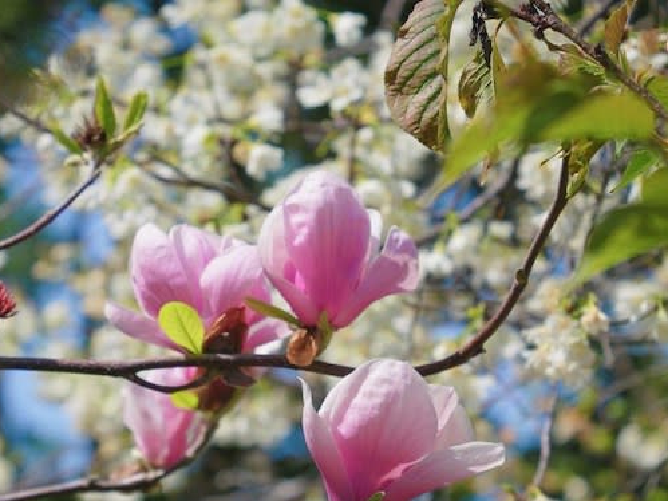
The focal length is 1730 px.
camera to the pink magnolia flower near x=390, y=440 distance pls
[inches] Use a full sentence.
The distance from the camera to the pink magnolia flower near x=390, y=440 is 27.8 in.
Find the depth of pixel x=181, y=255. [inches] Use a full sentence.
Pixel x=181, y=255 lies at roughly 30.0 in from the camera.
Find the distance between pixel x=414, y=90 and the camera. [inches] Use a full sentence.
The estimated depth of pixel x=414, y=90 from the camera is 30.0 in.
